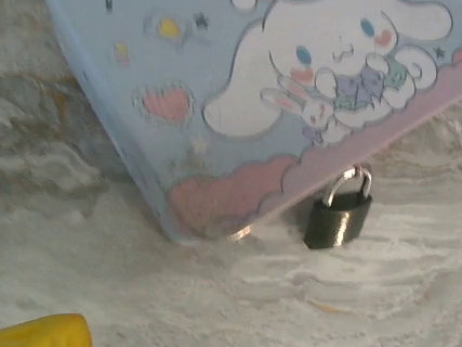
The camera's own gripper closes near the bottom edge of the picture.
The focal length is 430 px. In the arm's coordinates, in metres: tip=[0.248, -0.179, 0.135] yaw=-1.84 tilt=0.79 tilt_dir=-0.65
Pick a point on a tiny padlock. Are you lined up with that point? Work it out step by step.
Tiny padlock: at (338, 214)
Going straight down, the gripper lands at: (200, 314)
Gap right in the image ≈ 0.061 m
Gap up in the image ≈ 0.047 m
Image right, in the arm's axes = (cos(yaw), sin(yaw)) = (cos(-1.84), sin(-1.84)) = (-0.266, -0.964)
Image up, in the arm's axes = (-sin(yaw), cos(yaw)) = (0.964, -0.266)
Move = gap right × image right + gap up × image up = 0.061 × (-0.266, -0.964) + 0.047 × (0.964, -0.266) = (0.029, -0.071) m
Target = tip + move = (0.248, -0.179) + (0.029, -0.071) = (0.277, -0.250) m
Length of the move = √(0.029² + (-0.071)²) = 0.077 m
Lined up (within 0.02 m)? 0.077 ≥ 0.02, so no
